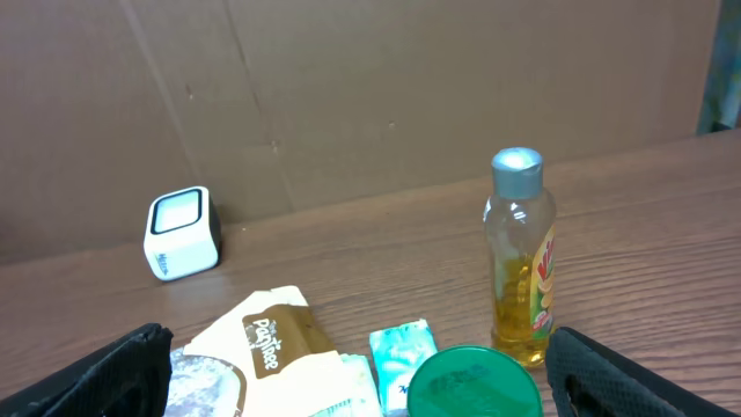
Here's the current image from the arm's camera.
Input: whats the distance gripper tips -> the teal packet @ [402, 345]
In cm, please.
Output: It's 21.4 centimetres.
